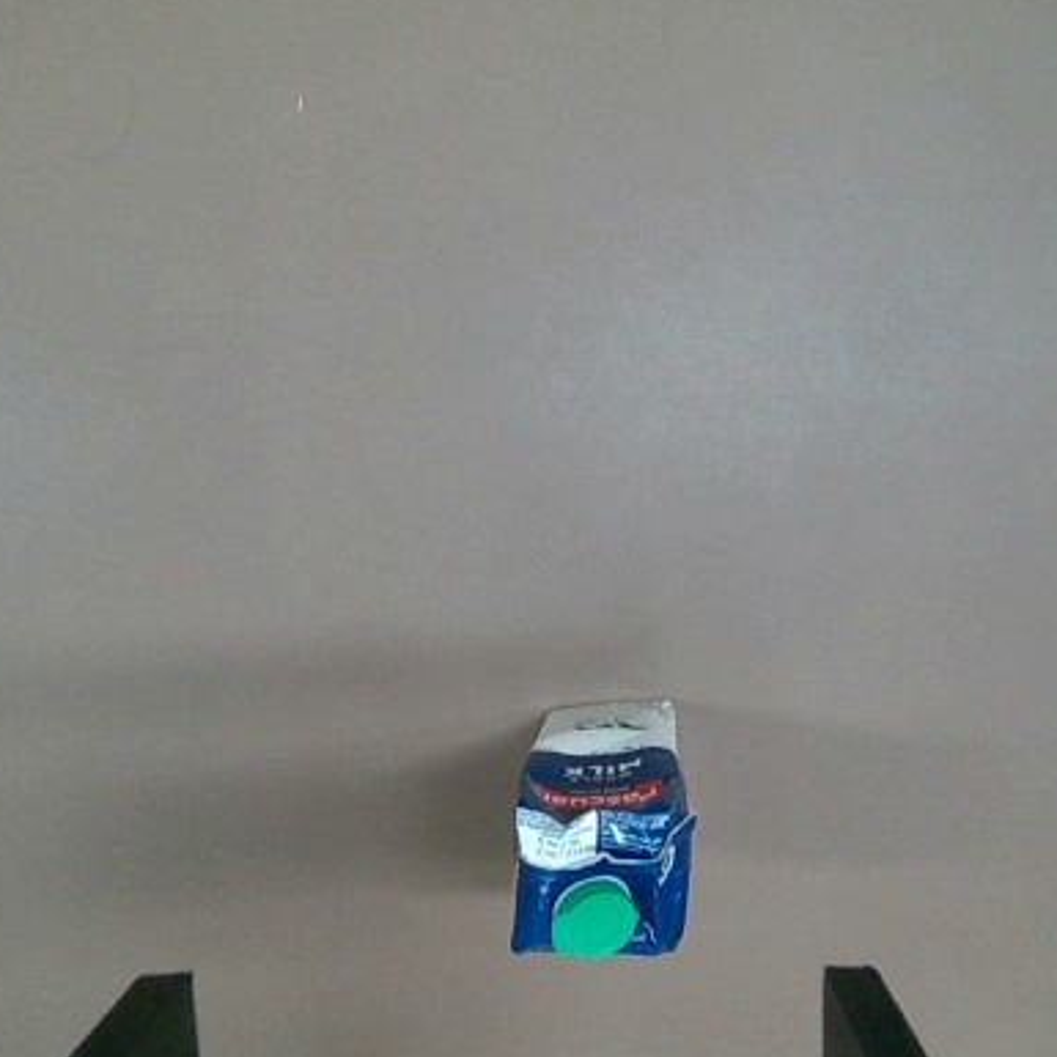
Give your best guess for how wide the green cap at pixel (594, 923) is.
I'd say 34 millimetres.
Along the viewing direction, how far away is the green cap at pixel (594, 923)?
It's 417 millimetres away.
